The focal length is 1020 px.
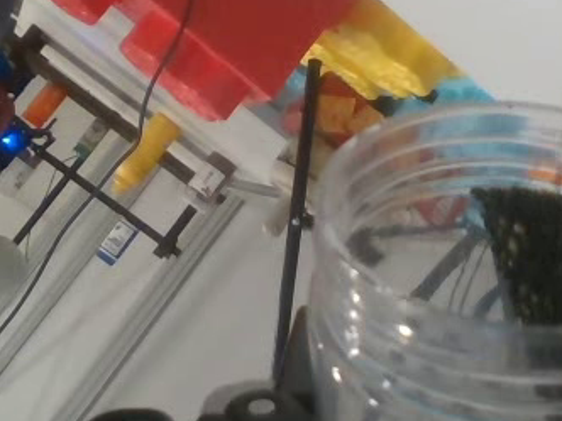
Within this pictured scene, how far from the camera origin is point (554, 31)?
55.6 centimetres

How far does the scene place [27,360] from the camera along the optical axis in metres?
3.638

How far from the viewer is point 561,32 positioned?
1.816 ft

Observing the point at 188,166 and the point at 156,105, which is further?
the point at 188,166

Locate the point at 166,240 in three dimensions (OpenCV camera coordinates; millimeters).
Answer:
(-247, 66, 2219)

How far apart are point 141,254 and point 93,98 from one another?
1.086 metres

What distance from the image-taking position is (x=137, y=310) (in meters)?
2.790

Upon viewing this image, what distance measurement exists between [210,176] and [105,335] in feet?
4.134

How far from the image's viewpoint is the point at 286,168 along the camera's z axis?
3.757 ft

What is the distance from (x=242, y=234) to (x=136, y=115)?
55.1 centimetres

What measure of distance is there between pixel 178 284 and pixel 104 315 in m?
0.550

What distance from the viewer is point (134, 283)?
10.210 feet

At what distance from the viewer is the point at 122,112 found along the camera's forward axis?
7.046ft

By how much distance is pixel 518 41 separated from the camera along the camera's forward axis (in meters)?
0.596

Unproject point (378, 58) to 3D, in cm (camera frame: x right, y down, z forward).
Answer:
(9.4, -14.7, 98.0)

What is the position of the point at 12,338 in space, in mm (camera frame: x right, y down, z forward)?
(-970, 465, 3756)

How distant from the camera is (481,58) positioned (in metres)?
0.656

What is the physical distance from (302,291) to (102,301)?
1415mm

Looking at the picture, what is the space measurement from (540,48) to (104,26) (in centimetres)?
101.2
